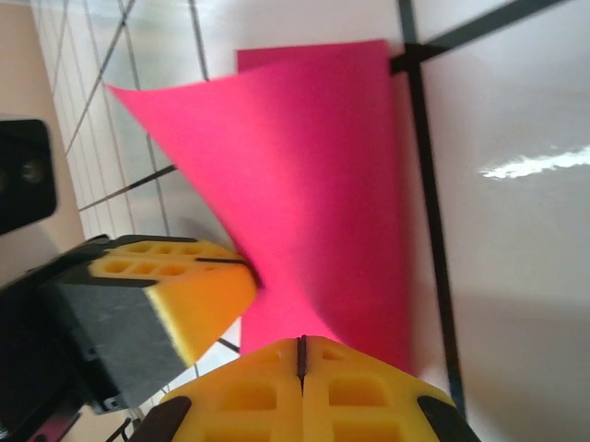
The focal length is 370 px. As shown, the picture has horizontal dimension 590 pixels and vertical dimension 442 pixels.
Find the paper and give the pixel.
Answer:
(304, 193)

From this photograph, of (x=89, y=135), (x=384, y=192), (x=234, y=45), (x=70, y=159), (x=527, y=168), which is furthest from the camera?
(x=70, y=159)

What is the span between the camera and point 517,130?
0.211 feet

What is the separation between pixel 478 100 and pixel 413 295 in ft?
0.154

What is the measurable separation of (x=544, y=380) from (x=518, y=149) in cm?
4.4

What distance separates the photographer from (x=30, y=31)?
64.8cm

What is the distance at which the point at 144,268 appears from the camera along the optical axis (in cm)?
14.5

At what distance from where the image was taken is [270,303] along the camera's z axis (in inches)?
5.76

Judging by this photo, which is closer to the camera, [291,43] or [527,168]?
[527,168]

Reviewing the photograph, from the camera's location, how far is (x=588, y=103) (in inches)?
2.20

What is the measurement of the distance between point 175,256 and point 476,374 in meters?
0.118

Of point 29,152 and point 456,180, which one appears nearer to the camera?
point 456,180

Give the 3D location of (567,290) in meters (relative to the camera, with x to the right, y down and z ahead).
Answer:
(0.048, 0.011, 0.063)

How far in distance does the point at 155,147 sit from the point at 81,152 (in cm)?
32.5

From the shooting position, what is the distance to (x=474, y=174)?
0.237 feet

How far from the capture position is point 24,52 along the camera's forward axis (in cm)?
64.3

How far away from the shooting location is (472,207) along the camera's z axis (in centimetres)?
7.4

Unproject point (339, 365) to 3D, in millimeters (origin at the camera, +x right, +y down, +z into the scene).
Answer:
(9, 29, 74)
